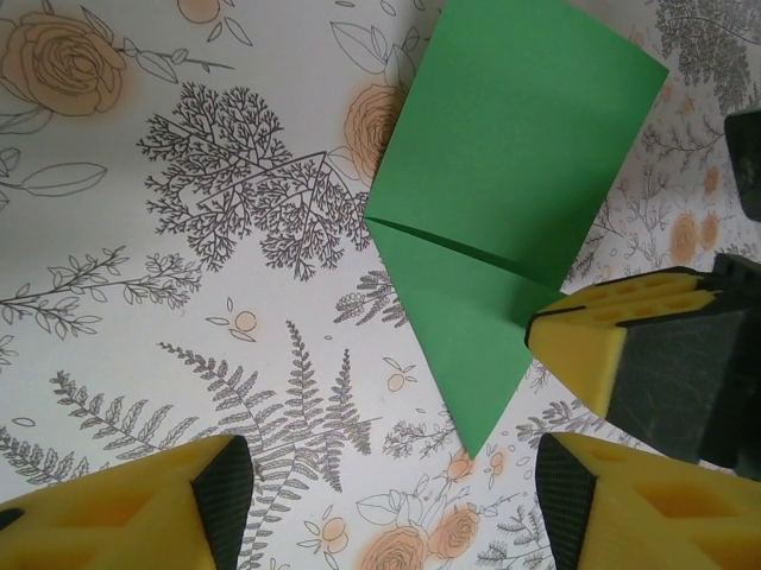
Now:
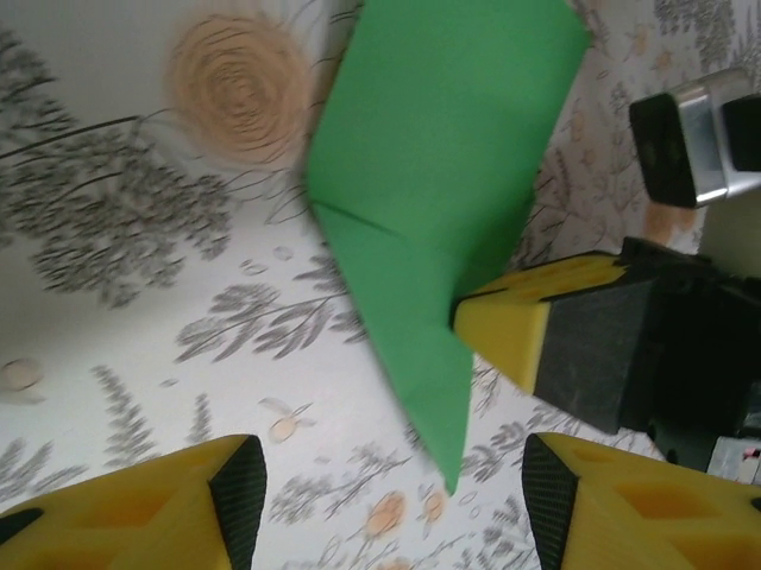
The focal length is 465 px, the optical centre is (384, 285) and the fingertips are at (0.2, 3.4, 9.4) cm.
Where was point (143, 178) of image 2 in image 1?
[324, 193]
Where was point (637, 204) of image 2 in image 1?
[665, 224]
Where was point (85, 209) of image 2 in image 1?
[290, 212]
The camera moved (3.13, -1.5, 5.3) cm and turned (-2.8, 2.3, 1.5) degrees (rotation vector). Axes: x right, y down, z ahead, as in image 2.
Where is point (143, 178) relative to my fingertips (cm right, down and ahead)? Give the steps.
Match in image 1: (324, 193)
Lens distortion: small
Corrected for the turn = (324, 193) rotated by (2.8, -2.3, -1.5) degrees = (301, 170)
Shift in x = 301 - 143 = 158 px
Pixels from centre = 301 - 384 = -83 px
Depth = (focal length * move right - pixels from centre * move ahead) / shift = (465 * 3.13 - (-83) * 5.3) / 158 = (1455.45 - (-439.9)) / 158 = 1895.35 / 158 = 12.0 cm
Right of the camera = (x - centre x) * depth / focal length = (143 - 384) * 12.0 / 465 = -6.2 cm
Down from the camera = (y - centre y) * depth / focal length = (178 - 285) * 12.0 / 465 = -2.8 cm
Offset = (right, down, depth) - fingertips = (-6.2, -2.8, 12.0) - (0.2, 3.4, 9.4) = (-6.4, -6.2, 2.6) cm
Between the fingers? no
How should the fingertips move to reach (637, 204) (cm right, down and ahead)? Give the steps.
Match in image 1: (665, 224)
Lens distortion: small
Corrected for the turn = (665, 224) rotated by (2.8, -2.3, -1.5) degrees = (640, 195)
Shift in y = 195 - 204 = -9 px, too small to triangulate
Depth ~ 26.6 cm
Right of the camera ~ 14.7 cm
Down from the camera ~ -4.7 cm
Offset = (right, down, depth) - fingertips = (14.7, -4.7, 26.6) - (0.2, 3.4, 9.4) = (14.5, -8.1, 17.2) cm
Between the fingers? no
